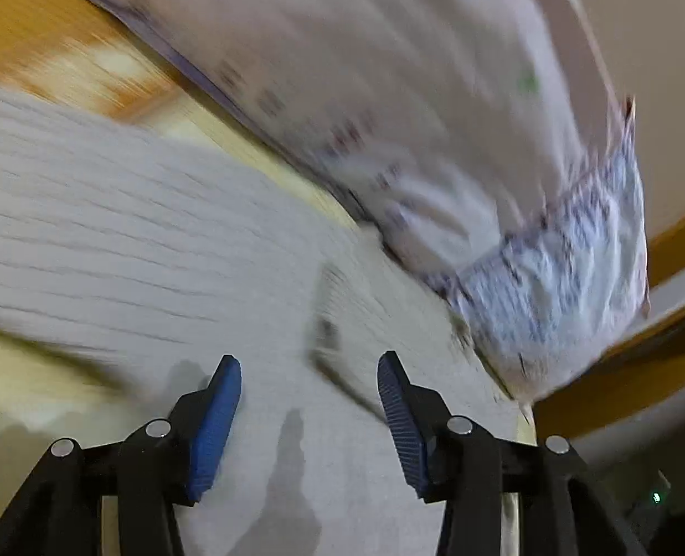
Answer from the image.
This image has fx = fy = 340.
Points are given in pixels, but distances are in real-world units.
The Euclidean distance from pixel [97, 297] to pixel [510, 275] measures 41.4 cm.
The Euclidean distance from pixel [231, 384] to pixel [506, 321] measures 39.4 cm.
The Euclidean distance from pixel [246, 530] to pixel [25, 251] measures 15.3 cm.
The distance between the lens and pixel [506, 321] is 41.0 cm.
The distance between the lens and pixel [246, 530] is 11.9 cm.
Behind pixel [97, 297], at a greater camera distance, sits pixel [507, 193], by 21.0 cm.
The range from the camera to pixel [510, 275] is 39.0 cm.
